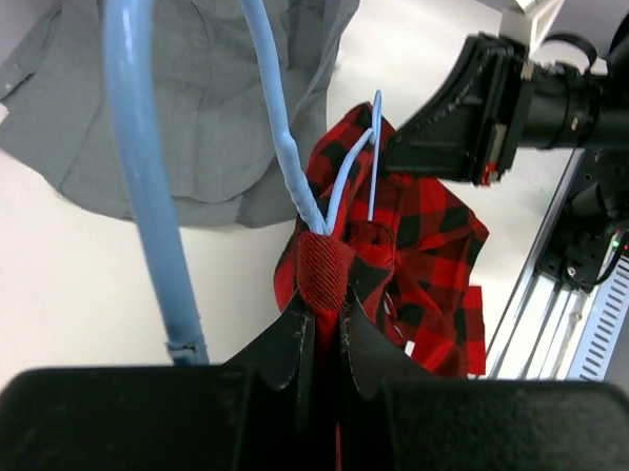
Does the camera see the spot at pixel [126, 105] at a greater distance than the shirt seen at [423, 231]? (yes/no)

No

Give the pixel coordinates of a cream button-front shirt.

I don't see any cream button-front shirt in this image.

